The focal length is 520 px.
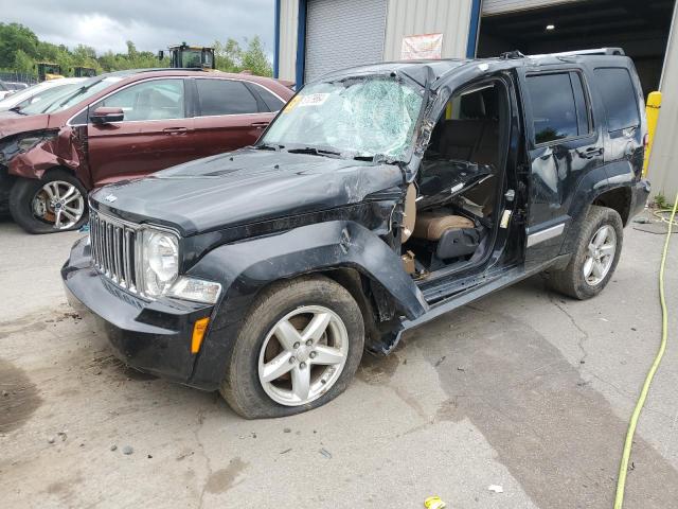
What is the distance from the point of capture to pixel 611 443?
8.61ft

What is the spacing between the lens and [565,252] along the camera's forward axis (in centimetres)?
410

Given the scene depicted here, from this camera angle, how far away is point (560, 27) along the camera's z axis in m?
15.6

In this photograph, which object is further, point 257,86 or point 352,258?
point 257,86

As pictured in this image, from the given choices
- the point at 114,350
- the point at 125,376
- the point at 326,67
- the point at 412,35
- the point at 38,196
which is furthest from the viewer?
the point at 326,67

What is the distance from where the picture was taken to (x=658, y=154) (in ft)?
27.6

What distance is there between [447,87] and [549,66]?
3.93 ft

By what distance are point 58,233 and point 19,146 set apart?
1048 millimetres

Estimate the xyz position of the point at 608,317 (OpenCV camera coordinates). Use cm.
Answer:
(220, 52, 423)

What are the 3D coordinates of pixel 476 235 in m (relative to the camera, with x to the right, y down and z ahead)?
(1.02, -0.14, 3.84)

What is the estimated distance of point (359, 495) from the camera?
2234 mm

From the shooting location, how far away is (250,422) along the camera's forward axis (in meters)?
2.69

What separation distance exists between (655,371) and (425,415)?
65.1 inches

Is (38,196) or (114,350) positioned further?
(38,196)

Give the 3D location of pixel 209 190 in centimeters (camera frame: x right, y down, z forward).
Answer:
(-66, -32, 262)

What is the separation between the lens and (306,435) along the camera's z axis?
2.62m

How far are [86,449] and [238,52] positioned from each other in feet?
152

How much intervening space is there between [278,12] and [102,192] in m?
12.8

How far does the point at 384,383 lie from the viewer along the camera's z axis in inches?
123

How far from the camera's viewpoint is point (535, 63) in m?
3.76

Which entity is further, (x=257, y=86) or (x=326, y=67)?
(x=326, y=67)

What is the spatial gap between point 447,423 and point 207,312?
141cm

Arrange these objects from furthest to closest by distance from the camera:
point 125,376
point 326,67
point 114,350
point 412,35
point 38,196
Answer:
point 326,67
point 412,35
point 38,196
point 125,376
point 114,350
